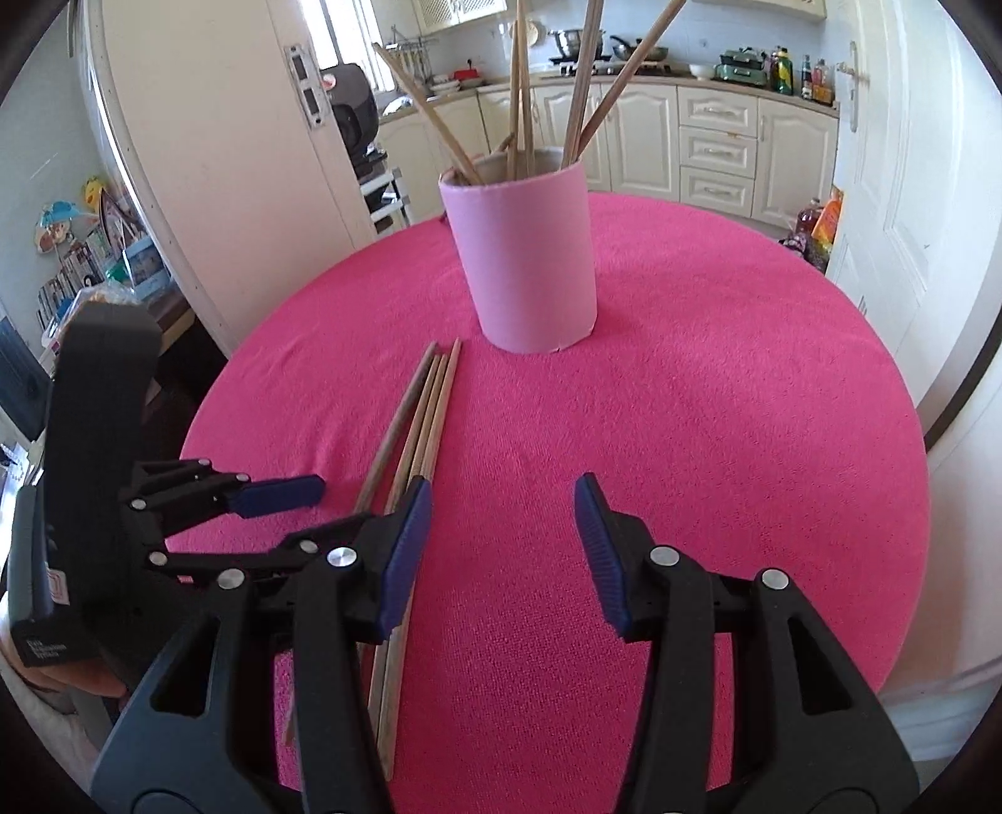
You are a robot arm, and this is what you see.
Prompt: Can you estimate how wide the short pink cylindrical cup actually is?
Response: It measures about 0.071 m.

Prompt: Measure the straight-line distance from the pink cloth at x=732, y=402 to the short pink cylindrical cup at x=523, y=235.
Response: It's about 0.135 m.

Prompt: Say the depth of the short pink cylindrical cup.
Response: Estimated at 0.175 m.

